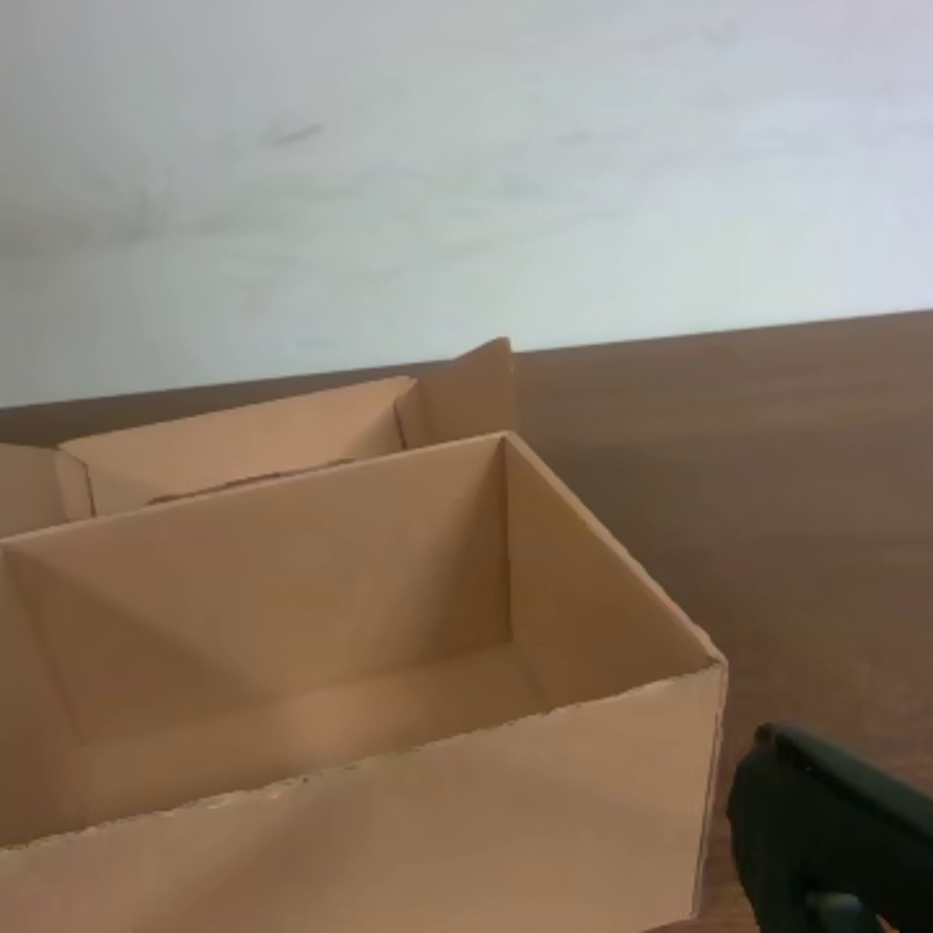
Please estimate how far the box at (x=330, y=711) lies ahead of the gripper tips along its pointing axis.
18.9 centimeters.
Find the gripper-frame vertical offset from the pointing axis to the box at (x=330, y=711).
Down 16.3 centimeters.
